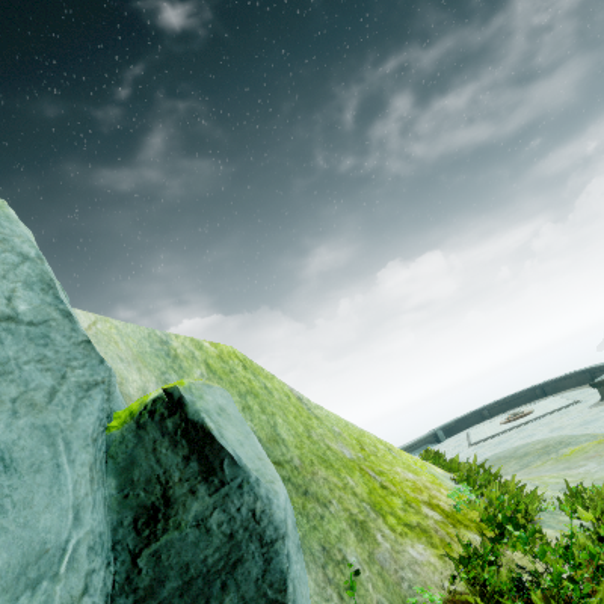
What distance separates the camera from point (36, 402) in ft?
9.97

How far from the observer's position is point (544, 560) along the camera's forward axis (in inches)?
181

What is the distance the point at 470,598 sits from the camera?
14.1 ft

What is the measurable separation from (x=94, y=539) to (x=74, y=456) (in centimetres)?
50

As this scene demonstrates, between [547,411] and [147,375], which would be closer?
[147,375]

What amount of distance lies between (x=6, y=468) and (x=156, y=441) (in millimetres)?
915

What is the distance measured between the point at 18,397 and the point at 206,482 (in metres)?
1.25

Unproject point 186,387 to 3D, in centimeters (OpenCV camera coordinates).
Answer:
(-84, 65, 371)

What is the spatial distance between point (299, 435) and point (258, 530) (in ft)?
8.92

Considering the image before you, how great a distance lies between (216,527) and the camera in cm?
321

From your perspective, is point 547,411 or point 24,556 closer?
point 24,556

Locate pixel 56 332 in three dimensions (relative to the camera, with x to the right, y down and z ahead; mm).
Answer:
(-1576, 213, 3334)

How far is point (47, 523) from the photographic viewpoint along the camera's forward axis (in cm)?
277

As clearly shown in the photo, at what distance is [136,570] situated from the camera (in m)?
3.03

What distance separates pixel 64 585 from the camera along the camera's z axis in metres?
2.69

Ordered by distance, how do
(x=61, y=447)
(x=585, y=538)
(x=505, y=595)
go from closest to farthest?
1. (x=61, y=447)
2. (x=505, y=595)
3. (x=585, y=538)

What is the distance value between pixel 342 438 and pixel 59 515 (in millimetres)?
4034

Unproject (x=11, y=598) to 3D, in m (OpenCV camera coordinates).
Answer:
(-1.40, 1.46, 2.49)

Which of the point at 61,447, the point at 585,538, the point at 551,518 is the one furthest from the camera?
the point at 551,518

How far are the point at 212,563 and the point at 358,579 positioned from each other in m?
1.98

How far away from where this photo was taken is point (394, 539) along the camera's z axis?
4915 mm

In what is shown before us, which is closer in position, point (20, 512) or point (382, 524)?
point (20, 512)

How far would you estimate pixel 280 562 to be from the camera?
3.18 meters
